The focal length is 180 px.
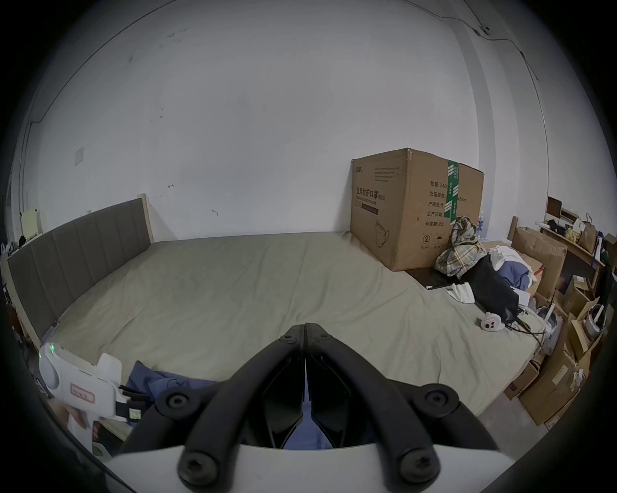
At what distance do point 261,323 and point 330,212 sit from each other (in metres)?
0.923

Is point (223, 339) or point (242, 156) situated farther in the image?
point (242, 156)

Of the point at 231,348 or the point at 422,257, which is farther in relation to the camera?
the point at 422,257

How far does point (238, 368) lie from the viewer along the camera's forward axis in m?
0.307

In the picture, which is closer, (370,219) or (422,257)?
(422,257)

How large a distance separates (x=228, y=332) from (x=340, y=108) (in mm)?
1308

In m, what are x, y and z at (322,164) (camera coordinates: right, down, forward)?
(0.090, -0.525, 1.091)

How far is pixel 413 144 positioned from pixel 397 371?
141.6 centimetres

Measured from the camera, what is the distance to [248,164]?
103.2 centimetres

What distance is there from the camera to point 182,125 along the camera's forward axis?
0.849 m

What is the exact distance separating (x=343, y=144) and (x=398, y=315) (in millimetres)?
1043

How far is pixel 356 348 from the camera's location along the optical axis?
36.6 cm

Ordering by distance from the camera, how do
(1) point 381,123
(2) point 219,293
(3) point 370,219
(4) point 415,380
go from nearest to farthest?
(4) point 415,380 < (2) point 219,293 < (3) point 370,219 < (1) point 381,123

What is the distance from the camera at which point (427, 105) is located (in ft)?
3.101

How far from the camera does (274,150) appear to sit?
3.350 ft

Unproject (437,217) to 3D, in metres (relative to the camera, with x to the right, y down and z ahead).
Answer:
(0.541, -0.123, 0.640)

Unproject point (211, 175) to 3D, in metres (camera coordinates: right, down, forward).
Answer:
(-0.625, -0.465, 1.018)

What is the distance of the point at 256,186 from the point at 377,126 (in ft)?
2.999

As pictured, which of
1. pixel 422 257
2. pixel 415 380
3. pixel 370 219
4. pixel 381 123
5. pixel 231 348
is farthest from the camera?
pixel 381 123

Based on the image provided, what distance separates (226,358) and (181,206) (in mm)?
1135

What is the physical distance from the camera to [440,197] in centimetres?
61.0

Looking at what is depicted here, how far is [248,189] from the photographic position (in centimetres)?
108.8

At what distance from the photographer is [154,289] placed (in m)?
0.534
